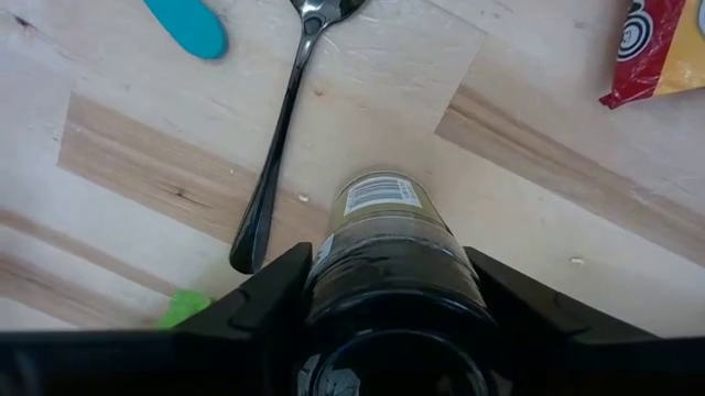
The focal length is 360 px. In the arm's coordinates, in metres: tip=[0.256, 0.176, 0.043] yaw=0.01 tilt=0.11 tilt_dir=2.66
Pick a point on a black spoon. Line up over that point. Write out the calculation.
Black spoon: pixel (280, 131)
Spot straight below the gripper: (387, 260)
Gap right in the picture ≈ -0.048 m
Gap up in the picture ≈ 0.032 m
Picture right, in the arm's axes = (cos(yaw), sin(yaw)) = (cos(0.01), sin(0.01)) = (1.000, 0.010)
Picture up, in the arm's axes = (-sin(yaw), cos(yaw)) = (-0.010, 1.000)
Move = gap right · picture right + gap up · picture up = -0.048 · (1.000, 0.010) + 0.032 · (-0.010, 1.000) = (-0.048, 0.032) m
Goal = tip + move = (0.256, 0.176) + (-0.048, 0.032) = (0.208, 0.208) m
Distance to move = √((-0.048)² + 0.032²) = 0.058 m
Lined up to begin with (within 0.02 m)? 0.058 ≥ 0.02, so no
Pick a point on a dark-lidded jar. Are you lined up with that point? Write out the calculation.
Dark-lidded jar: pixel (388, 248)
Spot straight below the gripper: (387, 260)
Gap right in the picture ≈ -0.001 m
Gap up in the picture ≈ 0.019 m
Picture right, in the arm's axes = (cos(yaw), sin(yaw)) = (cos(0.01), sin(0.01)) = (1.000, 0.010)
Picture up, in the arm's axes = (-sin(yaw), cos(yaw)) = (-0.010, 1.000)
Move = gap right · picture right + gap up · picture up = -0.001 · (1.000, 0.010) + 0.019 · (-0.010, 1.000) = (-0.001, 0.019) m
Goal = tip + move = (0.256, 0.176) + (-0.001, 0.019) = (0.255, 0.195) m
Distance to move = √((-0.001)² + 0.019²) = 0.019 m
Lined up (within 0.02 m)? 0.019 < 0.02, so yes
